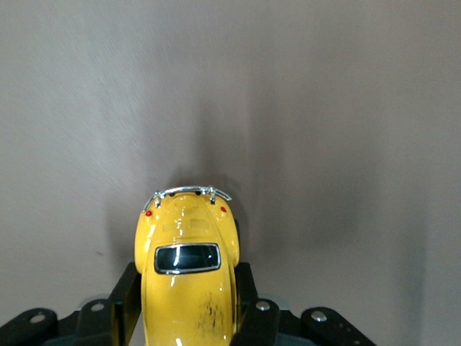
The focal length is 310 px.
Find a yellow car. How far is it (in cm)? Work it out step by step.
Location: (185, 270)
Opposite edges: (137, 268), (233, 268)
Apparent size = 233 - 137 = 96 px
True size: about 4.2 cm
Distance = focal length * true size / apparent size = 310 * 4.2 / 96 = 13.6 cm
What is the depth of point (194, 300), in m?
0.123
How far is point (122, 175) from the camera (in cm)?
17.0
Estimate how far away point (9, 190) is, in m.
0.168
